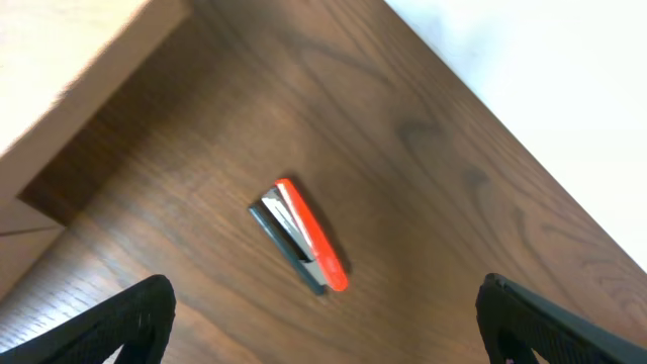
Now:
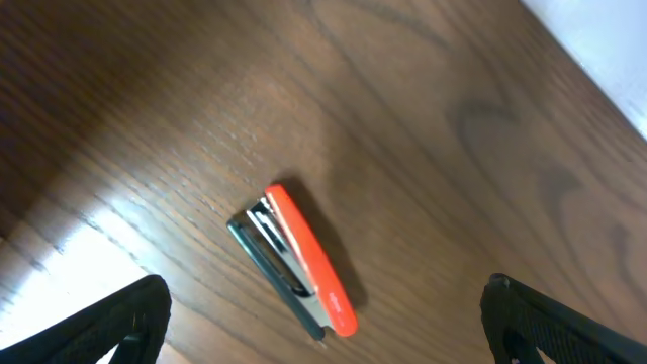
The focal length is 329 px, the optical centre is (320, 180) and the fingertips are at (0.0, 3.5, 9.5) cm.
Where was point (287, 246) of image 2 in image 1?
[294, 224]
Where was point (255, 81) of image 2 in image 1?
[262, 105]
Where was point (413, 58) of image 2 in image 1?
[371, 92]
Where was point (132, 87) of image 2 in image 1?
[173, 110]
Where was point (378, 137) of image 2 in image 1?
[351, 146]
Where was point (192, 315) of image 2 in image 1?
[217, 287]
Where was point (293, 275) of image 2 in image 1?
[298, 247]
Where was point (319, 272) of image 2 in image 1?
[318, 243]
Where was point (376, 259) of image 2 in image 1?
[355, 236]
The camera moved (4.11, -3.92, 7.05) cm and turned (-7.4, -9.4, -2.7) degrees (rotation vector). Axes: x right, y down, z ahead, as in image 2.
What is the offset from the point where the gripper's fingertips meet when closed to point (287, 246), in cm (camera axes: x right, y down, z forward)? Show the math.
Same point in image 1: (294, 224)
Lens distortion: small
Without the rotation = (294, 224) rotated by (7.4, 9.4, 2.7) degrees = (347, 181)
Parallax in y = 181 - 246 = -65 px
Pixels from centre = 181 - 180 = 1 px
Depth = (focal length * move down - pixels from centre * move ahead) / parallax = (329 * (-3.92) - 1 * 7.05) / (-65) = (-1289.68 - 7.05) / (-65) = -1296.73 / (-65) = 19.9 cm
Right of the camera = (x - centre x) * depth / focal length = (287 - 320) * 19.9 / 329 = -2.0 cm
Down from the camera = (y - centre y) * depth / focal length = (246 - 180) * 19.9 / 329 = 4.0 cm
Offset = (right, down, depth) - fingertips = (-2.0, 4.0, 19.9) - (0.0, 3.5, 9.5) = (-2.0, 0.5, 10.4) cm
Would closing now pinch that exact spot? no
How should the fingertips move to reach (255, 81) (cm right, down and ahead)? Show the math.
Same point in image 1: (262, 105)
Lens distortion: small
Without the rotation = (262, 105) rotated by (7.4, 9.4, 2.7) degrees = (320, 59)
Parallax in x = 320 - 255 = 65 px
Pixels from centre = 320 - 320 = 0 px
Depth = (focal length * move right - pixels from centre * move ahead) / parallax = (329 * 4.11 - 0 * 7.05) / 65 = (1352.19 - 0) / 65 = 1352.19 / 65 = 20.8 cm
Right of the camera = (x - centre x) * depth / focal length = (255 - 320) * 20.8 / 329 = -4.1 cm
Down from the camera = (y - centre y) * depth / focal length = (81 - 180) * 20.8 / 329 = -6.3 cm
Offset = (right, down, depth) - fingertips = (-4.1, -6.3, 20.8) - (0.0, 3.5, 9.5) = (-4.1, -9.8, 11.3) cm
Would closing now pinch that exact spot? no
